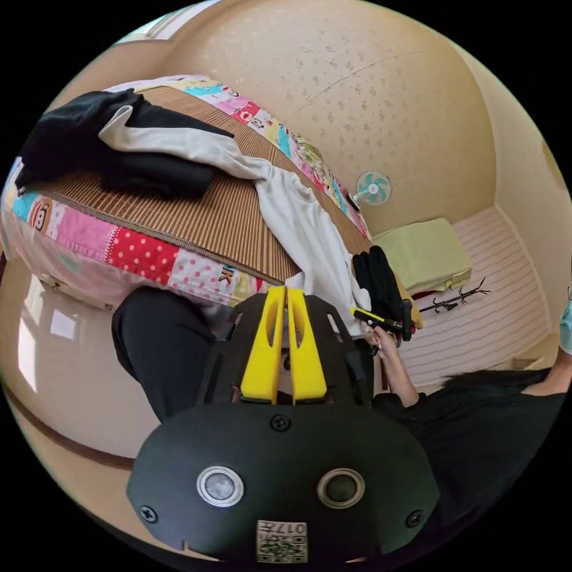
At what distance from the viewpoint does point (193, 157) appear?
0.269m

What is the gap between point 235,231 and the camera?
1.160 ft

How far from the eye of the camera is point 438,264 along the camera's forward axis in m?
1.858

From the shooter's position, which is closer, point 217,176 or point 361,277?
point 217,176

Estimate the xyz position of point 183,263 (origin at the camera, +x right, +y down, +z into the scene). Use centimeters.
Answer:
(-18.7, -5.2, 26.3)

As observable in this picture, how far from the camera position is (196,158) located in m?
0.277

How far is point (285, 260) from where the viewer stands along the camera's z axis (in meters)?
0.444

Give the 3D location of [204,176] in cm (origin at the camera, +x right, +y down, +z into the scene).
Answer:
(-17.8, -24.8, 28.2)

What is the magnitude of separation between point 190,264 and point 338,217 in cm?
107.3

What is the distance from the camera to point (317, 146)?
137.3 cm

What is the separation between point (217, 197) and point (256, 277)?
0.735 ft

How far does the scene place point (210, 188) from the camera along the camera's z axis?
34.1cm

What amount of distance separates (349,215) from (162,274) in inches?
60.18

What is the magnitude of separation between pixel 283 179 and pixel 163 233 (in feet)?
1.714

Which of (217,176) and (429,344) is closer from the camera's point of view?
(217,176)

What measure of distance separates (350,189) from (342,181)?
0.175 m

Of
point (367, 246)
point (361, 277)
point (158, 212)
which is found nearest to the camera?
point (158, 212)

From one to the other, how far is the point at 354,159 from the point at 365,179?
287 millimetres

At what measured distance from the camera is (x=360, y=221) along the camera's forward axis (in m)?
1.612

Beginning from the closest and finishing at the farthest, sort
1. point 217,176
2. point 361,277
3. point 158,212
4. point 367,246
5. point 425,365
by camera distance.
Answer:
1. point 158,212
2. point 217,176
3. point 361,277
4. point 367,246
5. point 425,365

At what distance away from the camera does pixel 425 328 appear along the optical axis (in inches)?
85.11

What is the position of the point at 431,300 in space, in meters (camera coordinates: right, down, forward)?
(2.317, 0.127, 2.128)

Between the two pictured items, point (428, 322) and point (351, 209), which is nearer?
point (351, 209)
